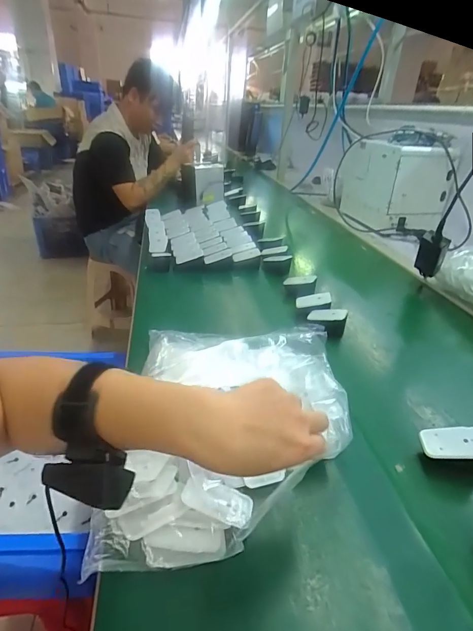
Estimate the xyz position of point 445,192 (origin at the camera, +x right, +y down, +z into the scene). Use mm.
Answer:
(586, -345, 1024)

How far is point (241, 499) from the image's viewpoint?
0.372 meters

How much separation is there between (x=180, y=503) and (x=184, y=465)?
4.5 cm

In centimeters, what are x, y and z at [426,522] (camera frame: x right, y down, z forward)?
(18.8, 20.6, 36.3)

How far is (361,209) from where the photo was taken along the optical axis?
1144mm

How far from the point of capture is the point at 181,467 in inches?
15.21

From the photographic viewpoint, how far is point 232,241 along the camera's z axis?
92.9 cm

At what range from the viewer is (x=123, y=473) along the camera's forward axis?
0.274 metres

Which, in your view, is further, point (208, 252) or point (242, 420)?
point (208, 252)

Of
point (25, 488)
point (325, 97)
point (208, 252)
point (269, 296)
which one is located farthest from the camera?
point (325, 97)

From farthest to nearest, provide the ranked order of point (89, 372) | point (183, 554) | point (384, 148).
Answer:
point (384, 148) → point (183, 554) → point (89, 372)

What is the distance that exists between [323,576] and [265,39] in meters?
2.479

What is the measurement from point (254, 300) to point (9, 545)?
0.556 meters

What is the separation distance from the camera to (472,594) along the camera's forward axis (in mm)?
314

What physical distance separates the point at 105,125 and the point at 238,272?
0.789m

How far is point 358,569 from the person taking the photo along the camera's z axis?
32.0 cm

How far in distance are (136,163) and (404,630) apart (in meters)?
1.452

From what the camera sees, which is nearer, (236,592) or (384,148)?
(236,592)

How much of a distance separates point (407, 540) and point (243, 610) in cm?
16.4

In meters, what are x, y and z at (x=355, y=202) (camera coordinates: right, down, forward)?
(0.391, -0.373, 1.204)

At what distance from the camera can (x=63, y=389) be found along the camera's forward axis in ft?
0.902

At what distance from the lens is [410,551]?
1.101 feet

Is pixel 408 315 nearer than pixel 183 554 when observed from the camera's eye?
No
